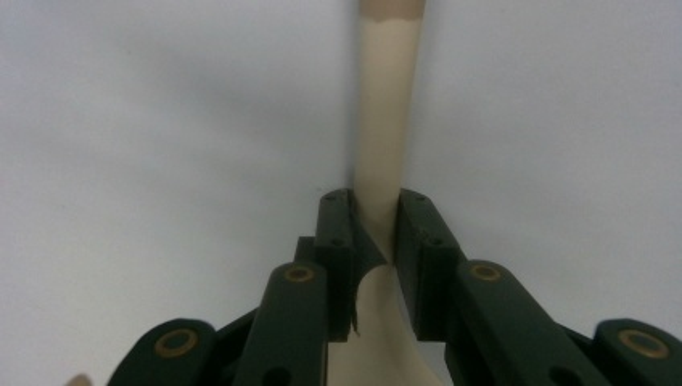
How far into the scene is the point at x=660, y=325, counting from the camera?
Estimated at 113mm.
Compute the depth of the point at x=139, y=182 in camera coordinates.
The point at x=139, y=182 sits about 114mm away.
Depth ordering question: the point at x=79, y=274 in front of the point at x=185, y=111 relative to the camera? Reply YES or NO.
NO
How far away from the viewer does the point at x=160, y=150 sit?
Looks like 110mm.
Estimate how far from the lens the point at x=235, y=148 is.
The camera is 108mm from the point at x=235, y=148.
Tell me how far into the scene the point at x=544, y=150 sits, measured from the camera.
I'd estimate 100mm.
